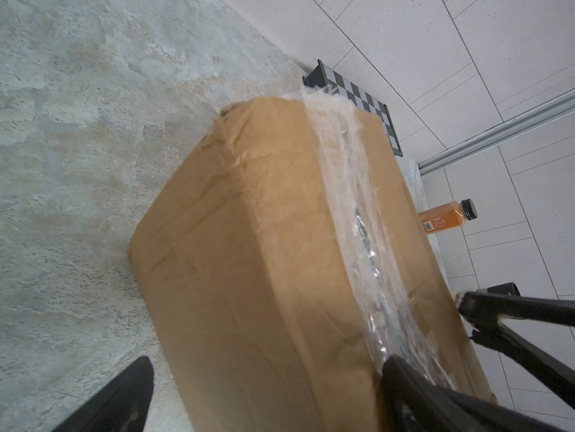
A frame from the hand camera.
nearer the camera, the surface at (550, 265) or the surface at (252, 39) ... The surface at (252, 39).
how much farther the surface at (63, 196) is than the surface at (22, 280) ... 2.7 centimetres.
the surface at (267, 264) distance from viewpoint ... 6.9 centimetres.
